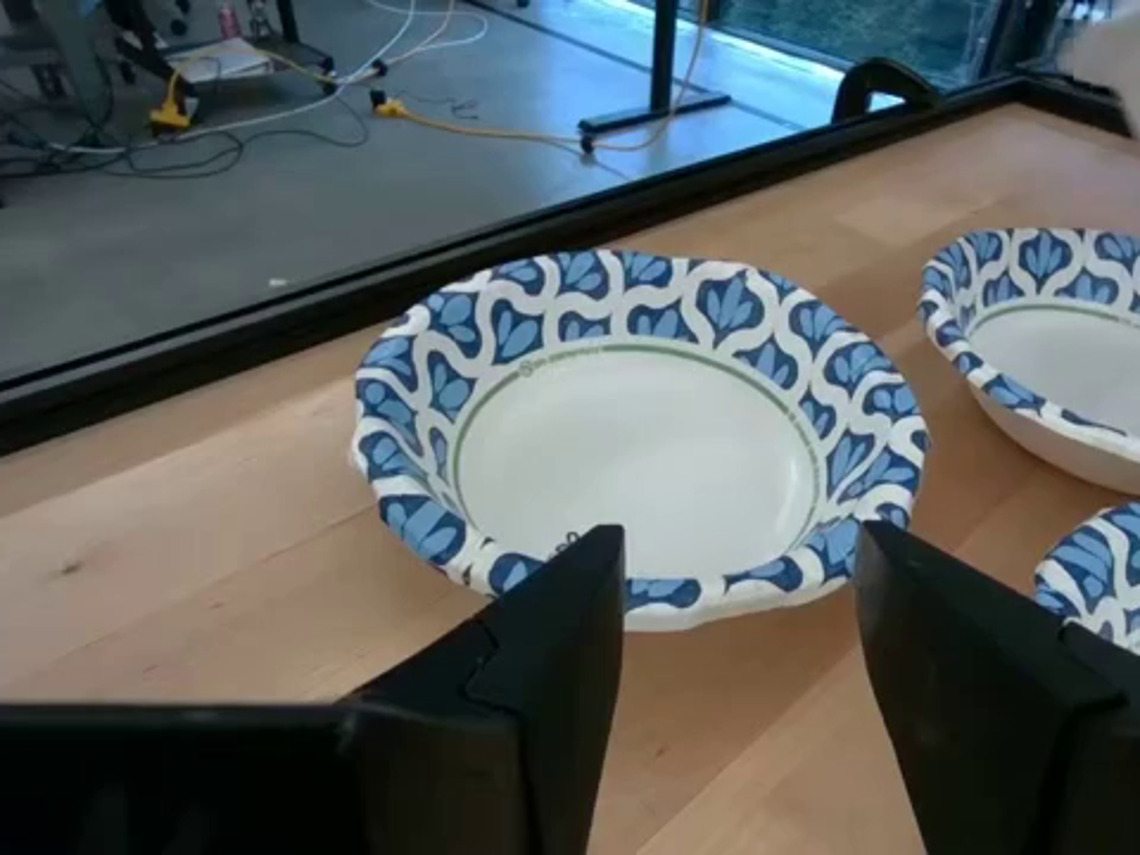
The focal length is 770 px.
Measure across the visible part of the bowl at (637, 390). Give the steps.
Real span: about 16.5 cm
Edges: (360, 412), (920, 469)
Span in pixels = sqrt((920 - 360)^2 + (469 - 412)^2) = 563 px
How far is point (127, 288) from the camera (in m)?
1.797
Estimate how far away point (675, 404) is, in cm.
29.4
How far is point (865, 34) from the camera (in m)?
2.407
